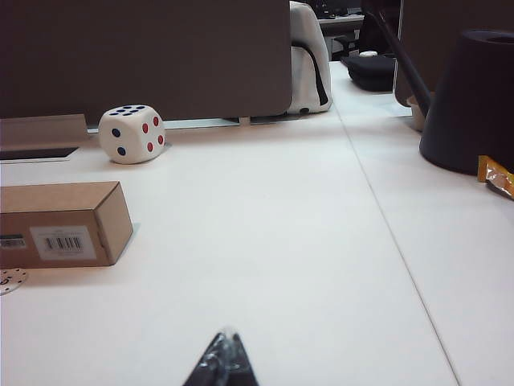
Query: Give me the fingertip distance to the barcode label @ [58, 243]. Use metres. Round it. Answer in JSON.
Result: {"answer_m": 0.34}
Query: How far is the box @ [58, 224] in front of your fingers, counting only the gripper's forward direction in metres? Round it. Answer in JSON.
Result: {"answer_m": 0.23}
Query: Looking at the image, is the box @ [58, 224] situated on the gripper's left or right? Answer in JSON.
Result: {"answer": "left"}
